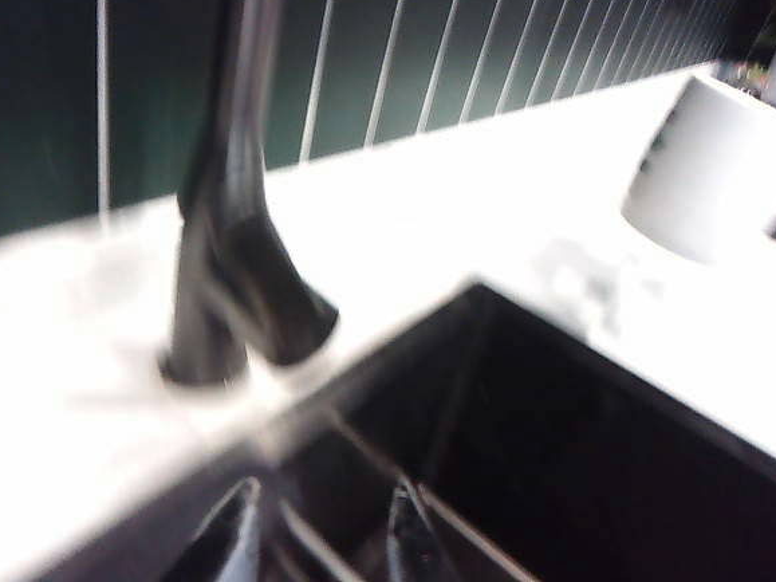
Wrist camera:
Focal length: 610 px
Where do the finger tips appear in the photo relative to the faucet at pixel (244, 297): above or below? In the photo, the finger tips are below the faucet at pixel (244, 297).
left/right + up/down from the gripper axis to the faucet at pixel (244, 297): Go 55 millimetres left and 66 millimetres down.
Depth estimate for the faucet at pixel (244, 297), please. 270 millimetres or so.
